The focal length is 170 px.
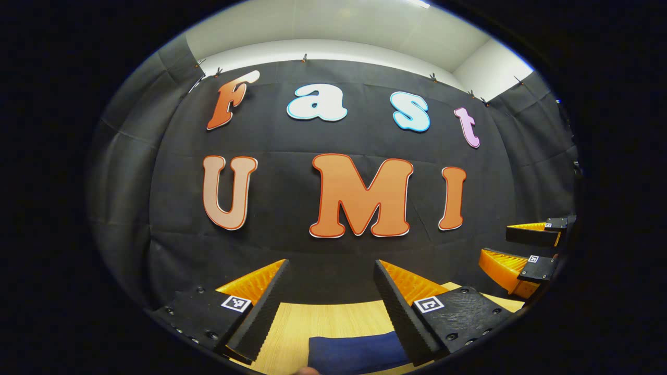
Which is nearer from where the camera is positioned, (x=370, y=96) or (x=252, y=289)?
(x=252, y=289)

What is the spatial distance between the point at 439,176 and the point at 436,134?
201 mm

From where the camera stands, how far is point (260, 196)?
503mm

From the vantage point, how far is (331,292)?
0.53m

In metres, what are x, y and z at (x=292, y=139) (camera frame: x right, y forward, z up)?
(-0.140, 0.527, 0.197)

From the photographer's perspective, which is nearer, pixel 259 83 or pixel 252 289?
pixel 252 289

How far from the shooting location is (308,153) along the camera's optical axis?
0.52 meters

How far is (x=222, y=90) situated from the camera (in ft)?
1.78

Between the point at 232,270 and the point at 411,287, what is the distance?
65.8 cm

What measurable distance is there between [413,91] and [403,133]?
0.989ft

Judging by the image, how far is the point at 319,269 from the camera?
52.0 cm

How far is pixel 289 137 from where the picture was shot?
527mm

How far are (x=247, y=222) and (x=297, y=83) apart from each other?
65.3 centimetres

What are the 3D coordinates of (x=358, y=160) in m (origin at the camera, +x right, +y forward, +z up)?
(0.082, 0.527, 0.110)

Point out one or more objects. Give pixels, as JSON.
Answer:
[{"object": "light wooden table", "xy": [312, 319]}]

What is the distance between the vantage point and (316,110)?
1.796 ft

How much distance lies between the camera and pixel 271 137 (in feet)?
1.73
